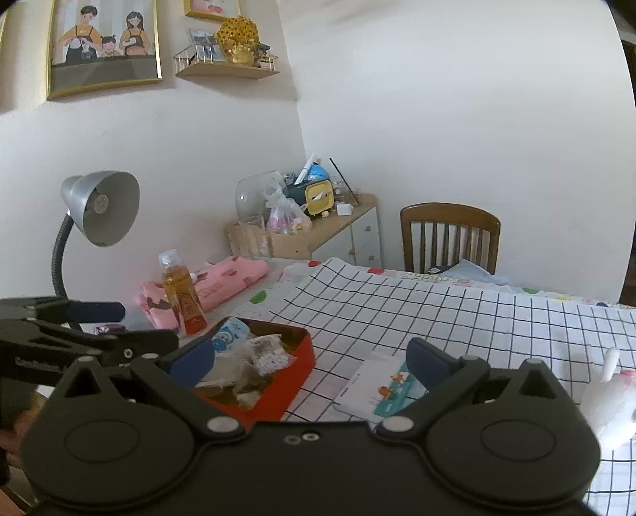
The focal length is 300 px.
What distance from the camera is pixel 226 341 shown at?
44.4 centimetres

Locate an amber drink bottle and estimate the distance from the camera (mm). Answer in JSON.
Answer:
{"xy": [183, 294], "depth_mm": 577}

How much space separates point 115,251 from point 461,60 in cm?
140.7

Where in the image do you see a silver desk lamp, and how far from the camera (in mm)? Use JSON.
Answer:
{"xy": [99, 206], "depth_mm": 421}

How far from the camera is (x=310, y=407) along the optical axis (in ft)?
1.28

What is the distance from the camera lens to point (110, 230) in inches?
17.86

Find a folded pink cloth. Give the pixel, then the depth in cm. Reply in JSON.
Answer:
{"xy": [215, 286], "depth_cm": 77.8}

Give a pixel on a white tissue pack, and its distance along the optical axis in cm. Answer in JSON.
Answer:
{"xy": [382, 391], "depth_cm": 36.6}

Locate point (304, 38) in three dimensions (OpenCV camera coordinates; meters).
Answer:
(-0.041, -1.145, 1.122)

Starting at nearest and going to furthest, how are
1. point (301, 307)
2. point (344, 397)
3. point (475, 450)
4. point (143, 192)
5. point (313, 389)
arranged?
point (475, 450) < point (344, 397) < point (313, 389) < point (301, 307) < point (143, 192)

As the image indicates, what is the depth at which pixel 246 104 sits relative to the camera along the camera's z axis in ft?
3.44

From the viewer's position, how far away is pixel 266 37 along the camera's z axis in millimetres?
1076

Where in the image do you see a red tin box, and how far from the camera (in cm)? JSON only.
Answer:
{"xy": [290, 381], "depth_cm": 40.1}

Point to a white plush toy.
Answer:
(610, 401)

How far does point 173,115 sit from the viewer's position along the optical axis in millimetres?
791

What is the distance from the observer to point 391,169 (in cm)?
123.3

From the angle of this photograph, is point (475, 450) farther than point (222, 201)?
No

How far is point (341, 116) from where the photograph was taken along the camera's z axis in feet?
4.06

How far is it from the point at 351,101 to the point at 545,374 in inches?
54.12

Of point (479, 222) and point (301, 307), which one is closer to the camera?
point (301, 307)

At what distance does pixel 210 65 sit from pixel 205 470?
1.06 meters

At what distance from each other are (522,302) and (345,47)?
4.114ft

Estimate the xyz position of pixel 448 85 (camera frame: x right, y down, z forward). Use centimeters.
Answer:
(54.9, -75.0, 93.1)
